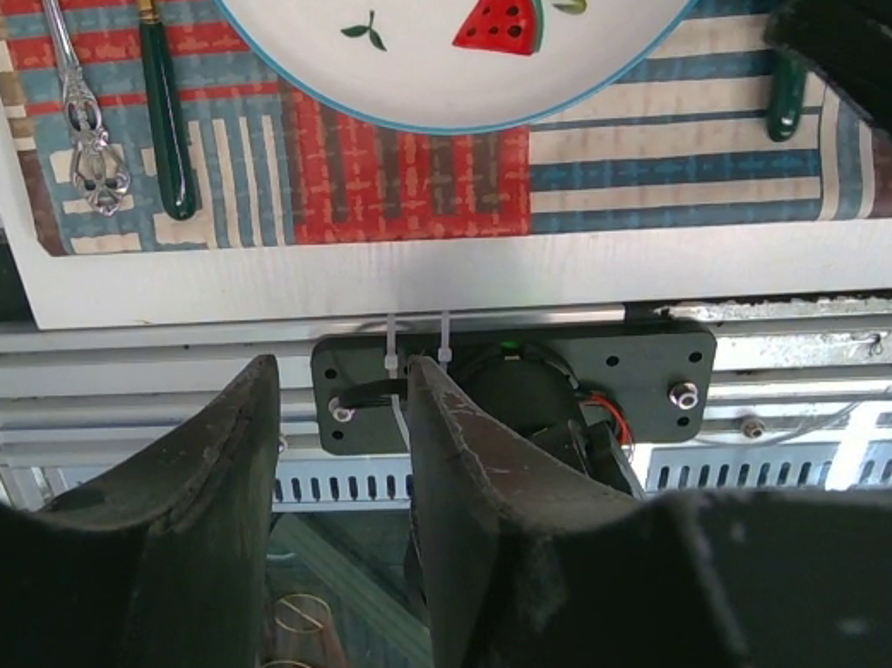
Q: Would nudging the dark green handle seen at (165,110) a little to the right in the camera's view make the gap between the dark green handle and the gripper smaller or larger?
A: Smaller
Q: Would the dark green handle survive a crop that discards everything to the left of the gripper?
A: No
